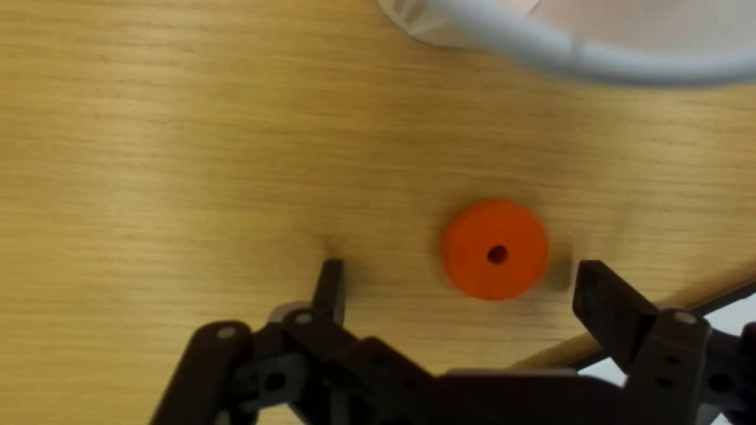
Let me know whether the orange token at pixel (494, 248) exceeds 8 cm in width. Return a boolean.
false
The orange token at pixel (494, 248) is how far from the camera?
about 15.2 cm
